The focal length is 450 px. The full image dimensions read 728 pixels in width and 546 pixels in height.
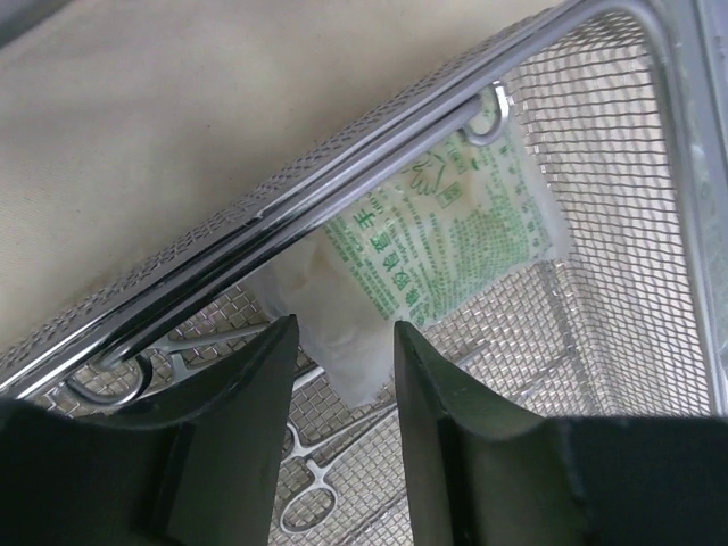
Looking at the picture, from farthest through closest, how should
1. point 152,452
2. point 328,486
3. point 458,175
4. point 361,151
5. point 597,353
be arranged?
1. point 597,353
2. point 328,486
3. point 458,175
4. point 361,151
5. point 152,452

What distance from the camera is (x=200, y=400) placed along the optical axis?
7.9 centimetres

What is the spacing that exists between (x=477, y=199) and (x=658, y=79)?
64 mm

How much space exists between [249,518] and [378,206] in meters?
0.091

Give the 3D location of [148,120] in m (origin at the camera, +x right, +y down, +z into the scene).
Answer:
(-0.065, -0.047, 0.134)

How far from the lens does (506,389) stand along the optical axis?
9.30 inches

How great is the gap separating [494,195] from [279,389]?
0.337 ft

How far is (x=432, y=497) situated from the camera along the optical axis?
2.62 inches

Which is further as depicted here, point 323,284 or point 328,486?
point 328,486

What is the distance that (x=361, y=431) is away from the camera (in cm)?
20.2

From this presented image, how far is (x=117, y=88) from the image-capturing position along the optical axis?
129 mm

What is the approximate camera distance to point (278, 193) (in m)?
0.100

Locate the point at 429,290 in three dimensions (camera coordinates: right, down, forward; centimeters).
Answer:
(2.5, 0.5, 16.4)

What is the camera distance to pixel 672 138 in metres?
0.142

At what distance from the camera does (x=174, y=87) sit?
0.442 feet

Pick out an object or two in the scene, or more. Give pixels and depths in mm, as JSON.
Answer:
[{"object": "tray wall", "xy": [341, 171], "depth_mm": 101}, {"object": "green-white packet", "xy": [455, 239], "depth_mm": 159}]

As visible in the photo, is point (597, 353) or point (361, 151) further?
point (597, 353)

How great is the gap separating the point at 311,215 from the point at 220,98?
0.069 meters
